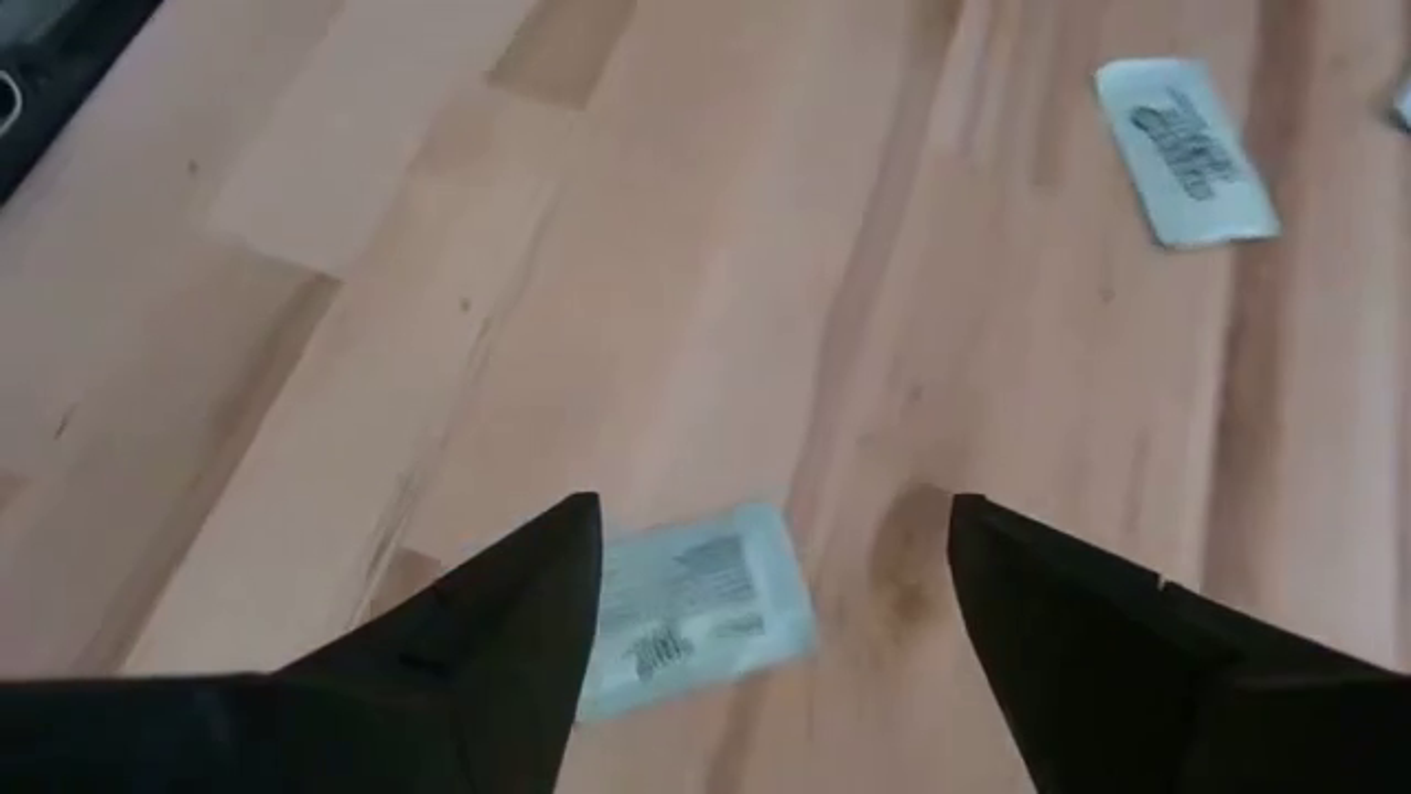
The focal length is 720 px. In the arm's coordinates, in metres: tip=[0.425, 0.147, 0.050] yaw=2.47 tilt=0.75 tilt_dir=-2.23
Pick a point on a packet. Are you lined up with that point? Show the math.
Packet: at (688, 605)
Going straight down, the gripper lands at: (770, 571)
Error right in the picture: about -0.018 m
Error up in the picture: about -0.007 m
Picture right, in the arm's axes = (cos(yaw), sin(yaw)) = (cos(2.47), sin(2.47)) = (-0.783, 0.622)
Picture up, in the arm's axes = (-sin(yaw), cos(yaw)) = (-0.622, -0.783)
Move = error right * picture right + error up * picture up = -0.018 * (-0.783, 0.622) + (-0.007) * (-0.622, -0.783) = (0.018, -0.006) m
Goal = tip + move = (0.425, 0.147) + (0.018, -0.006) = (0.443, 0.141) m
Length of the move = sqrt(0.018^2 + (-0.006)^2) = 0.019 m
Lined up (within 0.02 m)? 0.019 < 0.02, so yes
